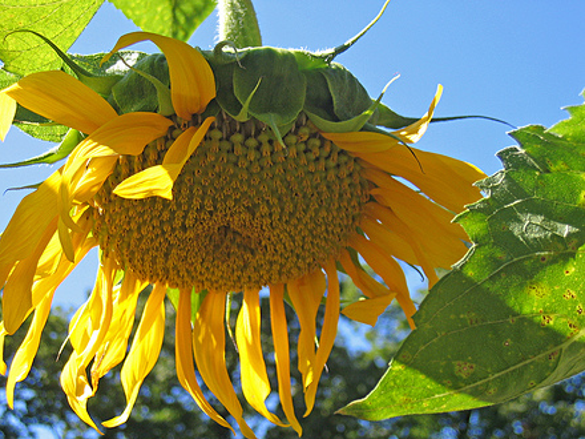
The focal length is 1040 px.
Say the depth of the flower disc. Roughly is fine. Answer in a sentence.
The distance from the camera to the flower disc is 54 cm.

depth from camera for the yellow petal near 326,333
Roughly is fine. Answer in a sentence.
The image puts the yellow petal near 326,333 at a depth of 59 cm.

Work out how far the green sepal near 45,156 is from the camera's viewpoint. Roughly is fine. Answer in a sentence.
Relative to the camera, the green sepal near 45,156 sits at a depth of 53 cm.

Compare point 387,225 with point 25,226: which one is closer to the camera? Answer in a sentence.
Of point 387,225 and point 25,226, the shallower in depth is point 25,226.

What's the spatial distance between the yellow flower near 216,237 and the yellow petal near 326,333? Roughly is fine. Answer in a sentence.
The straight-line distance between the yellow flower near 216,237 and the yellow petal near 326,333 is 9 cm.

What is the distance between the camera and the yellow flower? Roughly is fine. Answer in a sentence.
From where the picture was taken, the yellow flower is about 57 cm away.

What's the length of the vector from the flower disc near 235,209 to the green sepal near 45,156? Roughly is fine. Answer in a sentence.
The estimated distance from the green sepal near 45,156 to the flower disc near 235,209 is 10 cm.

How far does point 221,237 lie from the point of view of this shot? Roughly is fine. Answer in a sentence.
By my estimate, point 221,237 is 57 cm from the camera.

